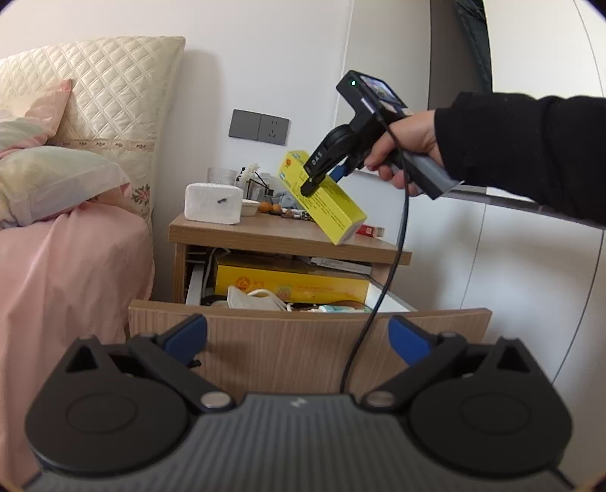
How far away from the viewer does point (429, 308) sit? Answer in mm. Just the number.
781
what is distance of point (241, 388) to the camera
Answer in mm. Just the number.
220
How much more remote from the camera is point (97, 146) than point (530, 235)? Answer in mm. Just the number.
86
